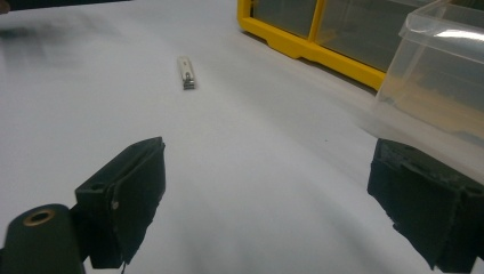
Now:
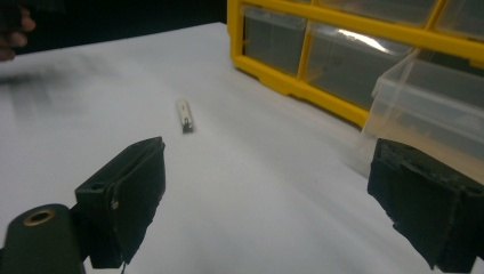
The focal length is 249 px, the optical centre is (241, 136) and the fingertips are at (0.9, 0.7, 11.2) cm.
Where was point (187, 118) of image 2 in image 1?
[188, 74]
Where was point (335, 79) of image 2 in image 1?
[350, 40]
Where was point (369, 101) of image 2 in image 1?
[387, 62]
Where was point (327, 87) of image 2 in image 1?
[341, 49]
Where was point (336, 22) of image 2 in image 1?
out of view
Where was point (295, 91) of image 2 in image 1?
[305, 54]
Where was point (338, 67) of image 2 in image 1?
[353, 31]
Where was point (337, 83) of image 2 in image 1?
[352, 45]
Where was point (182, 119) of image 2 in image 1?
[183, 74]
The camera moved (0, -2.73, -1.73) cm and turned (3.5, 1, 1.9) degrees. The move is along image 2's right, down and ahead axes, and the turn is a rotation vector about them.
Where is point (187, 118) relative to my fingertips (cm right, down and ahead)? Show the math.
Match in image 1: (188, 74)
Lens distortion: small
Corrected for the turn = (188, 74) rotated by (-3.5, -1, -1.9) degrees = (182, 92)
Disparity in y = 92 - 118 = -26 px
Pixels from centre = 92 - 136 = -44 px
Depth = (focal length · move down - pixels from centre · move ahead) / disparity = (249 · (-2.73) - (-44) · (-1.73)) / (-26) = (-679.77 - 76.12) / (-26) = -755.89 / (-26) = 29.1 cm
Right of the camera = (x - centre x) · depth / focal length = (187 - 241) · 29.1 / 249 = -6.3 cm
Down from the camera = (y - centre y) · depth / focal length = (118 - 136) · 29.1 / 249 = -2.1 cm
From the fingertips = (right, down, depth) - fingertips = (-6.3, -2.1, 29.1) - (0.9, 0.7, 11.2) = (-7.2, -2.8, 17.9) cm
Would the fingertips close on that exact spot? no
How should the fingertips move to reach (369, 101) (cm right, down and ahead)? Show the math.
Match in image 1: (387, 62)
Lens distortion: small
Corrected for the turn = (387, 62) rotated by (-3.5, -1, -1.9) degrees = (377, 74)
Disparity in y = 74 - 101 = -27 px
Pixels from centre = 74 - 136 = -62 px
Depth = (focal length · move down - pixels from centre · move ahead) / disparity = (249 · (-2.73) - (-62) · (-1.73)) / (-27) = (-679.77 - 107.26) / (-27) = -787.03 / (-27) = 29.1 cm
Right of the camera = (x - centre x) · depth / focal length = (369 - 241) · 29.1 / 249 = 15.0 cm
Down from the camera = (y - centre y) · depth / focal length = (101 - 136) · 29.1 / 249 = -4.1 cm
From the fingertips = (right, down, depth) - fingertips = (15.0, -4.1, 29.1) - (0.9, 0.7, 11.2) = (14.1, -4.8, 17.9) cm
Would the fingertips close on that exact spot? no
